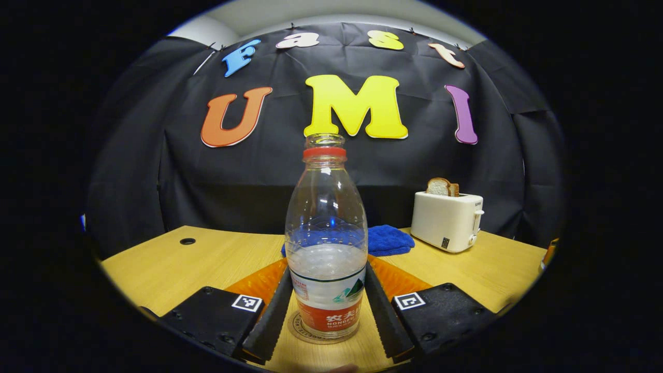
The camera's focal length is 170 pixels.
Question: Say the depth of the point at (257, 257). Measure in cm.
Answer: about 32.1 cm

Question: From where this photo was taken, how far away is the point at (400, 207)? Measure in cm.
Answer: about 48.7 cm

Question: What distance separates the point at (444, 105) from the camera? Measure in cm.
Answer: about 42.9 cm

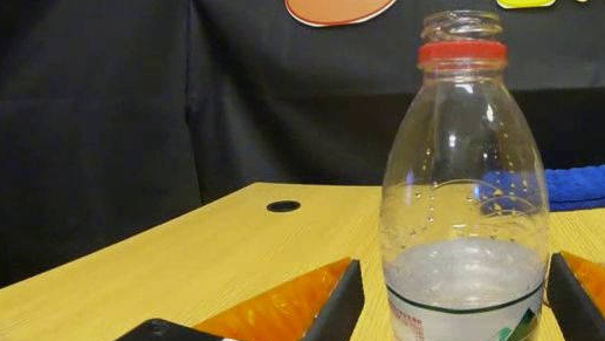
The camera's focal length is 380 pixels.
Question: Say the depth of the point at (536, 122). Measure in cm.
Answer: about 49.9 cm

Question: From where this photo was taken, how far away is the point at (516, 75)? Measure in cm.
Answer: about 49.3 cm

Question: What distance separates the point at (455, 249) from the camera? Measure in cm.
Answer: about 10.0 cm

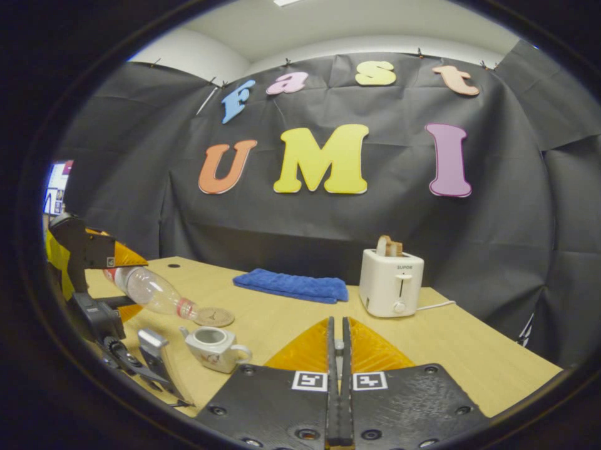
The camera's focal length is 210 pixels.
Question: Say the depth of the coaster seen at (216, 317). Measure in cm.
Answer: about 37.8 cm

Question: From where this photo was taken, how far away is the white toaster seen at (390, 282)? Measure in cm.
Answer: about 40.8 cm

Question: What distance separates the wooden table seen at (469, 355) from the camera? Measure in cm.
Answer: about 18.6 cm

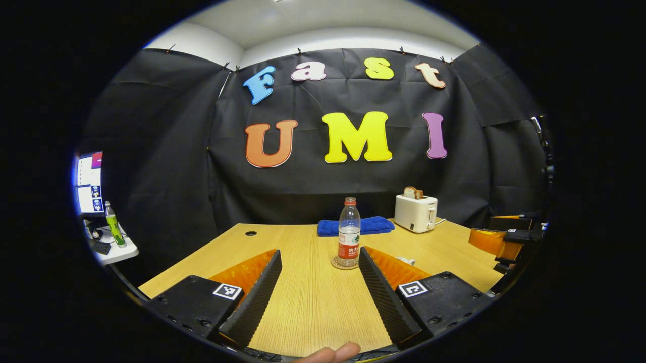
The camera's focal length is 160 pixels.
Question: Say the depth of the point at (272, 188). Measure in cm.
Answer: about 76.6 cm

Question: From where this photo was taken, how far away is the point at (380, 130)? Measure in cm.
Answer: about 72.8 cm

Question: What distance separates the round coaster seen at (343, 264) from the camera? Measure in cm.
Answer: about 38.2 cm

